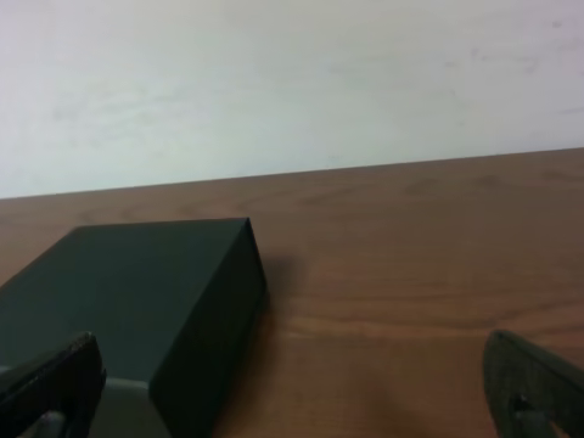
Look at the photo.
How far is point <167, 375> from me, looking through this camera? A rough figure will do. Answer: Close to 23cm.
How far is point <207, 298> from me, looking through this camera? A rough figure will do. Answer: Close to 28cm.
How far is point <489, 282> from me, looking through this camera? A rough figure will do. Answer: Close to 35cm.
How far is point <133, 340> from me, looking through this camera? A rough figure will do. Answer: Close to 25cm.
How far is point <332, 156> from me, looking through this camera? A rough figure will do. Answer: Close to 63cm.
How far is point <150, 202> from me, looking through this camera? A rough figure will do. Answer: Close to 65cm.
